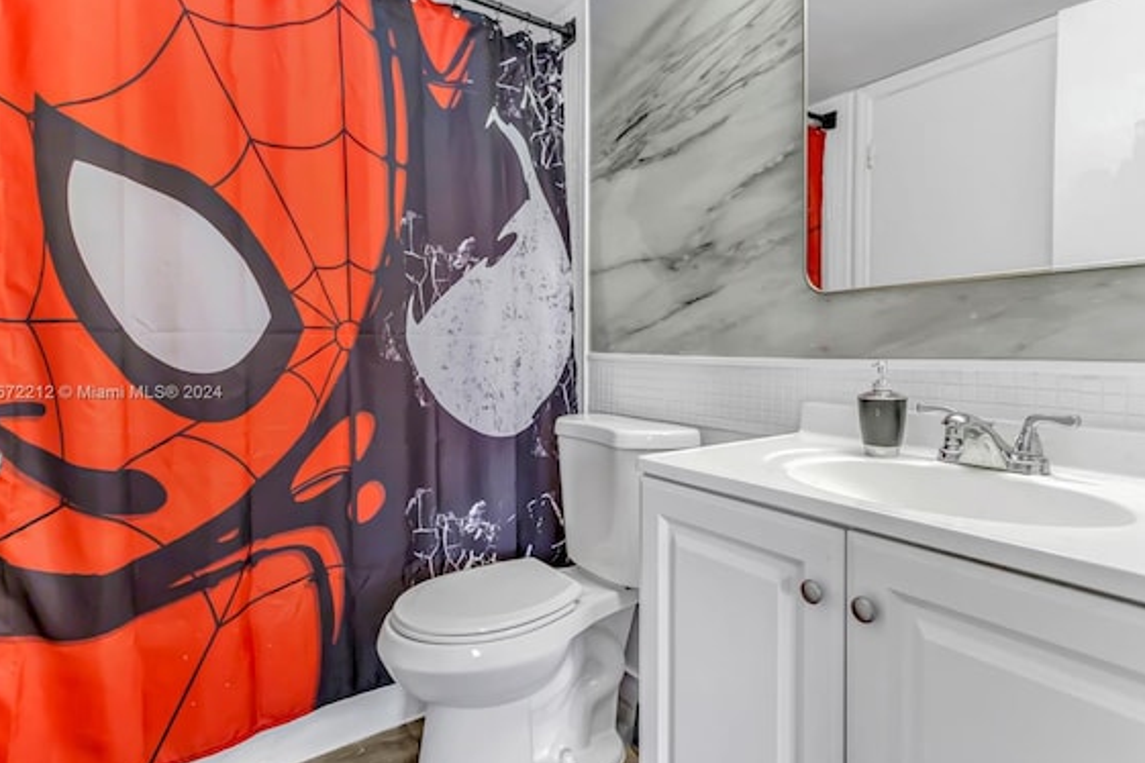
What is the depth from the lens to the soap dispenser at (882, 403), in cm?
104.4
